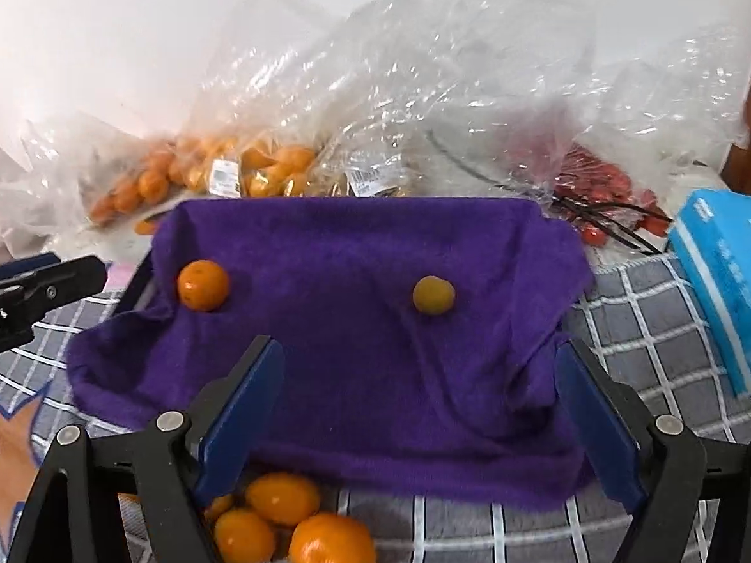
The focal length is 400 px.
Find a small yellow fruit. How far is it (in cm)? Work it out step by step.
Pixel: (433, 294)
Endpoints: (412, 290), (454, 302)
Size in the image = sqrt((454 - 412)^2 + (302 - 290)^2) = 44 px
Actual size: about 2.9 cm
Distance from the camera = focal length * actual size / size in the image = 400 * 2.9 / 44 = 26.4 cm
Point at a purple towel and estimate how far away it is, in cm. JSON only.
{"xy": [348, 377], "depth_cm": 23.7}
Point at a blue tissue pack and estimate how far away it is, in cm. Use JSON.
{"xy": [744, 294], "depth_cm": 19.5}
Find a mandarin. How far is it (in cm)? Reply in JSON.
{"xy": [202, 285], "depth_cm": 26.1}
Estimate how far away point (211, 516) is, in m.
0.153
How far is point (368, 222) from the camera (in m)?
0.317
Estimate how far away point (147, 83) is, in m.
0.394
